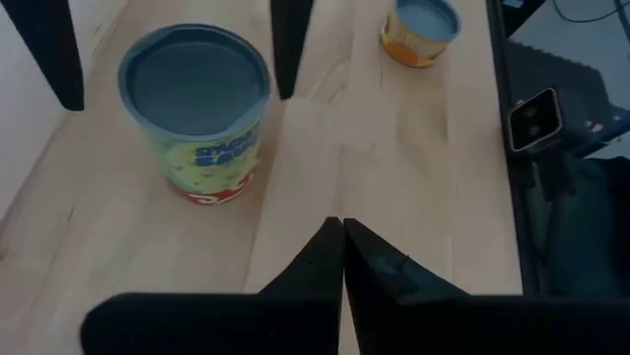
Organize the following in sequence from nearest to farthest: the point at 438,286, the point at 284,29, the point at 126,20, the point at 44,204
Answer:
1. the point at 438,286
2. the point at 284,29
3. the point at 44,204
4. the point at 126,20

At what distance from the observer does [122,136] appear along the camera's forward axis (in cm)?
21.3

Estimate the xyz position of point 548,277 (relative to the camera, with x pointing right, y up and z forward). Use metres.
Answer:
(0.182, -0.075, 0.247)

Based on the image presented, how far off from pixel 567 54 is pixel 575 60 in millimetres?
59

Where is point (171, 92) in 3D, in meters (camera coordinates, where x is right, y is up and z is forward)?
(-0.065, 0.040, 0.142)

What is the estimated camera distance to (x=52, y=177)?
0.194 metres

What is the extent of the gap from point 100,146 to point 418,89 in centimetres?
25.7

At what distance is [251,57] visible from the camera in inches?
6.02

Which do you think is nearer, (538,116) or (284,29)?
(284,29)

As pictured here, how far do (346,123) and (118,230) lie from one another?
6.95 inches

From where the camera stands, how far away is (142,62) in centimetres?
14.3

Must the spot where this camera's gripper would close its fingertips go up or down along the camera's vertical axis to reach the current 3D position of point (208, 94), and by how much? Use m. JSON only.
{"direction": "up", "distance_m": 0.059}

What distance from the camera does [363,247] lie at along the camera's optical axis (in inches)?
3.20

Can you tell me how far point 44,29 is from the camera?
0.108m

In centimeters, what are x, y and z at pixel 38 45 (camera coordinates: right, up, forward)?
(-9.7, 4.7, 11.0)

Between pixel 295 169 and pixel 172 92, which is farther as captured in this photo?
pixel 295 169

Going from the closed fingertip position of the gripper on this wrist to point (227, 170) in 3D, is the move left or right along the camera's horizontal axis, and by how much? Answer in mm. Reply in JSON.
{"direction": "left", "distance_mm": 57}

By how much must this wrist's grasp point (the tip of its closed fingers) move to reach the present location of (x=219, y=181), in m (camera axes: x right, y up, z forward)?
(-0.064, 0.019, 0.065)

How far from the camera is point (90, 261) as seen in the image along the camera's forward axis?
18.2 cm

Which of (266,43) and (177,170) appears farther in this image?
(266,43)

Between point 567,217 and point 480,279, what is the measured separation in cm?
11.2

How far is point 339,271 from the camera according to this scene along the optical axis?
6.8 centimetres

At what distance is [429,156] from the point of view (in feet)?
0.869

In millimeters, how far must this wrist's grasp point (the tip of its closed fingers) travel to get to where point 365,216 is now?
125

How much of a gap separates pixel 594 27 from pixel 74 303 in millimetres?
2999

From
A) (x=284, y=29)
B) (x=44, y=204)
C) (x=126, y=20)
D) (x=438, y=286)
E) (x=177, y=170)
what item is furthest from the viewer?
(x=126, y=20)
